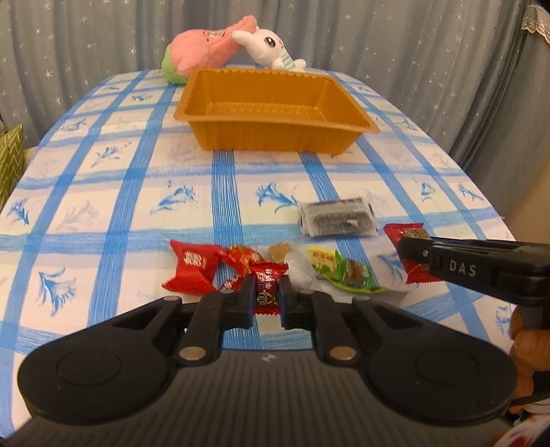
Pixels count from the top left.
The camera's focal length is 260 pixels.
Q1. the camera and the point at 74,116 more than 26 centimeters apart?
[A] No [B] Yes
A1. [B] Yes

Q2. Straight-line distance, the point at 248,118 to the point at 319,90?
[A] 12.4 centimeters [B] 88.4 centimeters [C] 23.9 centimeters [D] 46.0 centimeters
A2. [C] 23.9 centimeters

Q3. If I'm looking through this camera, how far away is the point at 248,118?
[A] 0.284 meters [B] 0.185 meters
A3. [A] 0.284 meters

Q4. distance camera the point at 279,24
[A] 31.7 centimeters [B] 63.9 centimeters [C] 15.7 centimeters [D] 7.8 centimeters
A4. [B] 63.9 centimeters

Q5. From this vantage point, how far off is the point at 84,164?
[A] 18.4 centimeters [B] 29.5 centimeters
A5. [B] 29.5 centimeters

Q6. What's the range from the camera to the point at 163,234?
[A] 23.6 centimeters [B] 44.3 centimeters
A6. [A] 23.6 centimeters

